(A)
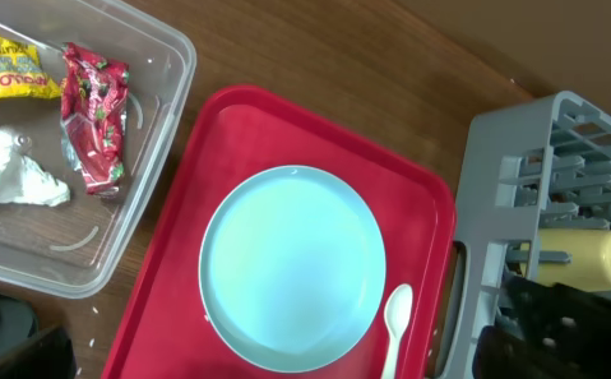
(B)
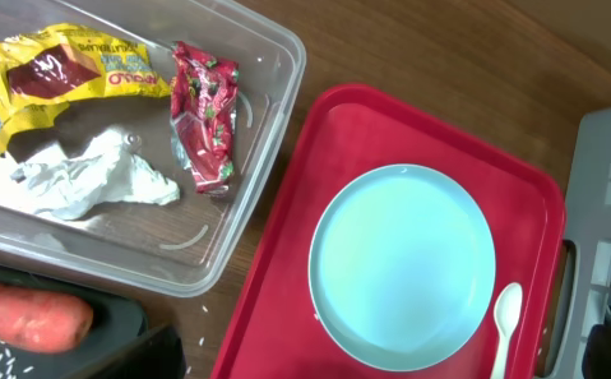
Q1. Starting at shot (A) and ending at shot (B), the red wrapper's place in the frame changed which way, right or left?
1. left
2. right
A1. 2

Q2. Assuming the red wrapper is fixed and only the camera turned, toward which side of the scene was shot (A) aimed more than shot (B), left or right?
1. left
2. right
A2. 2

